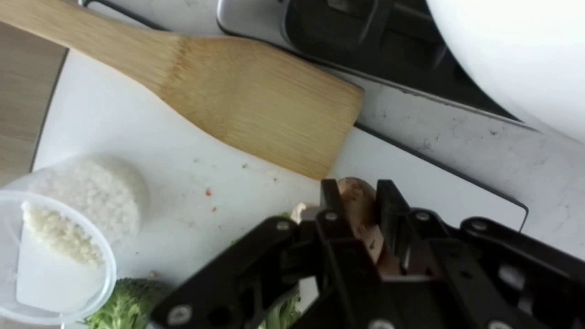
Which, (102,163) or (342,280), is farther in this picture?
(102,163)

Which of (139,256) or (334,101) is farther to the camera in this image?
(139,256)

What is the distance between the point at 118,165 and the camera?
0.612 ft

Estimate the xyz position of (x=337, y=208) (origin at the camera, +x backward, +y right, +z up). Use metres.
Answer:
(-0.136, 0.017, -0.017)

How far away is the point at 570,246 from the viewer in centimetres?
24.9

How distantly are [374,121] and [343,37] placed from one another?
0.251 ft

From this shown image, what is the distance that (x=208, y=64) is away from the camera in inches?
6.60

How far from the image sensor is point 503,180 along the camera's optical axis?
22.5cm

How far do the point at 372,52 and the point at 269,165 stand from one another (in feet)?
0.293

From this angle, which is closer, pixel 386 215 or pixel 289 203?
pixel 386 215

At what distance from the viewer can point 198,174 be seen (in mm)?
199

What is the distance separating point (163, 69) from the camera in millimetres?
167

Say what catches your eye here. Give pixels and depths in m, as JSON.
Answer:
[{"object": "wooden spatula", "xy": [255, 96], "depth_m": 0.176}, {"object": "brown mushroom", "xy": [356, 201], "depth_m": 0.166}]

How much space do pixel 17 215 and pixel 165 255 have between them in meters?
0.082

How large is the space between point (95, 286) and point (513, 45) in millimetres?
245

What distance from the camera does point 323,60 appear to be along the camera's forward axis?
0.142 metres

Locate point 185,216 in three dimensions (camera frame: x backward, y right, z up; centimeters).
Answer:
(-20.9, -6.9, -3.2)

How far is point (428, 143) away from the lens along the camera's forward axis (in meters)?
0.212
